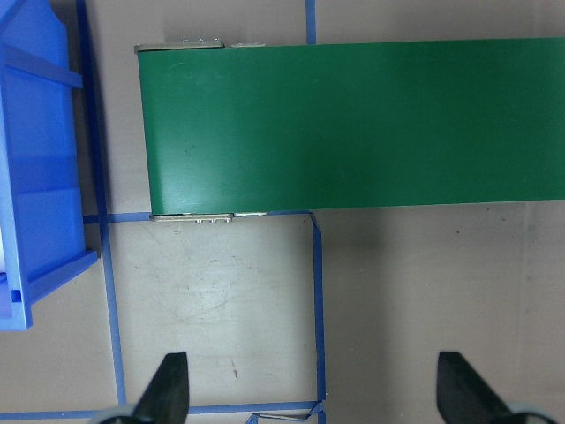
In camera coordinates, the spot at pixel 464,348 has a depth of 0.488 m.
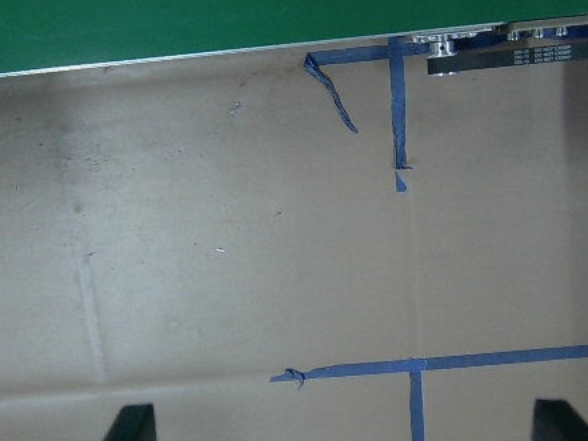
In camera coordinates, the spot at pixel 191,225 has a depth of 0.469 m.
